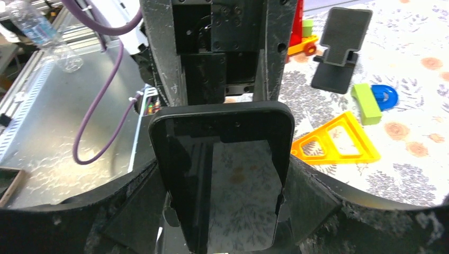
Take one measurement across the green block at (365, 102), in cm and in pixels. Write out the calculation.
True size ≈ 7.8 cm
Edges: (359, 84), (374, 124)
Apparent size = √((374 − 359)² + (124 − 84)²) = 43 px
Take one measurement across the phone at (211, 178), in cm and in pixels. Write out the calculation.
True size ≈ 6.7 cm
Edges: (164, 182), (286, 174)
Apparent size = √((286 − 164)² + (182 − 174)²) = 122 px
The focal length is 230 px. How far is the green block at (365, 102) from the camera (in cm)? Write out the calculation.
Depth = focal length × true size / apparent size = 230 × 7.8 / 43 = 41.7 cm
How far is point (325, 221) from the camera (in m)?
0.082
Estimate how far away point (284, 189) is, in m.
0.137
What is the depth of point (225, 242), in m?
0.148
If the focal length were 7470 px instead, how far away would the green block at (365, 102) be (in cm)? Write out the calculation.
Depth = focal length × true size / apparent size = 7470 × 7.8 / 43 = 1355.0 cm
